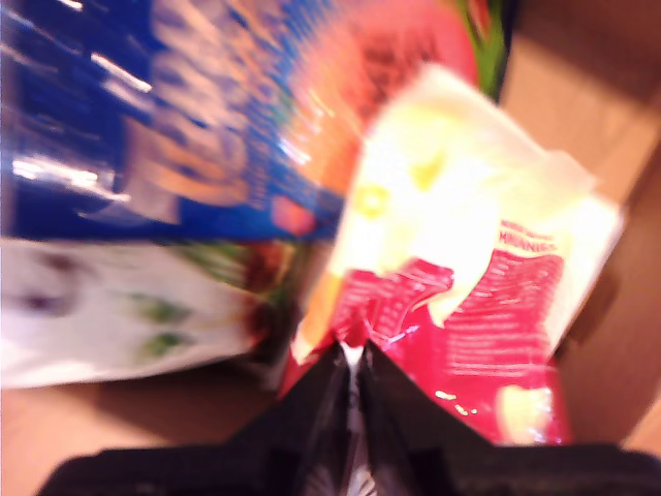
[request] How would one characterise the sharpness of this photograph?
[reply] Blurry and poorly focused
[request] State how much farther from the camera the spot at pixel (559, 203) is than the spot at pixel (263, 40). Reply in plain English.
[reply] 3.8 cm.
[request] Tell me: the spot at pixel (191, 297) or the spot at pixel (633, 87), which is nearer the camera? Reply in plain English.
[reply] The spot at pixel (191, 297), it seems.
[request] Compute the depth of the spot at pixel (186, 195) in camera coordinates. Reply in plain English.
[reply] Its depth is about 13.7 cm.
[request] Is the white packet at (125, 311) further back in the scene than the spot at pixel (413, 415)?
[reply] yes
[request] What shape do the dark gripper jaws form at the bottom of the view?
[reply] They form a roughly triangular shape that narrows towards the top.
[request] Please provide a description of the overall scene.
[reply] Several colourful packages lie close together on a brown surface that resembles the inside of a cardboard box. One is a glossy blue package, one is mostly white, and one is red with pale yellow. The dark jaws of a gripper extend into view from the bottom edge, over the red and yellow package.
